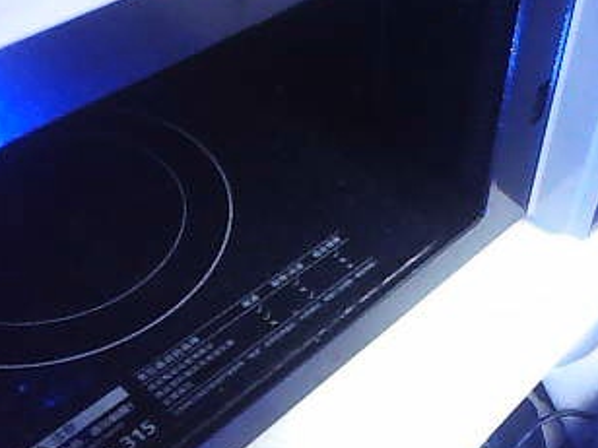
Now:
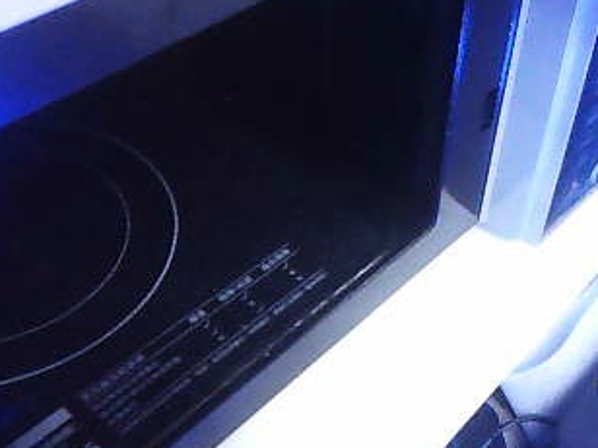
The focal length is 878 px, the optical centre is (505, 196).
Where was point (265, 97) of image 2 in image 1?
[317, 87]
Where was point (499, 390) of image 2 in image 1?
[541, 385]
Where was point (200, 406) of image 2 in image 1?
[252, 389]
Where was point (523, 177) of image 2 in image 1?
[572, 171]
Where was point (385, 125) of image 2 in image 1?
[436, 116]
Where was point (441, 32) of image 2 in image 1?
[496, 23]
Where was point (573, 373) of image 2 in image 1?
out of view
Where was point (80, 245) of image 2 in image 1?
[138, 228]
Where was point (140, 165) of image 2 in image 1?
[196, 151]
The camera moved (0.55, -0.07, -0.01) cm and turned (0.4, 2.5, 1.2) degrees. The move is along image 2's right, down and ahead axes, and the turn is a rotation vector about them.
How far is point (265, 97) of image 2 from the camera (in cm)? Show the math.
In image 1: (317, 87)
Lens distortion: small
With the camera's turn undone = (317, 87) rotated by (-0.4, -2.5, -1.2) degrees = (274, 97)
Disparity in x = 274 - 265 = 9 px, too small to triangulate
Depth by eye ≈ 47.2 cm
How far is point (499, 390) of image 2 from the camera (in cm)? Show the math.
In image 1: (541, 385)
Lens distortion: small
With the camera's turn undone = (541, 385) rotated by (-0.4, -2.5, -1.2) degrees = (507, 391)
Disparity in x = 507 - 499 = 8 px, too small to triangulate
Depth by eye ≈ 72.1 cm
